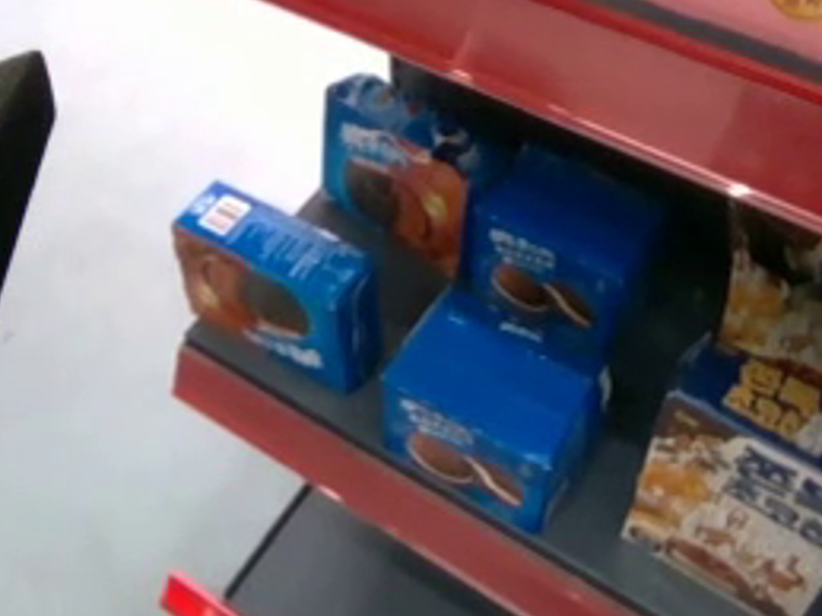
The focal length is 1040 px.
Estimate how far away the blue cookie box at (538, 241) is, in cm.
64.8
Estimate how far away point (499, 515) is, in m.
0.608
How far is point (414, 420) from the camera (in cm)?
59.1
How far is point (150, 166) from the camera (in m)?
1.479
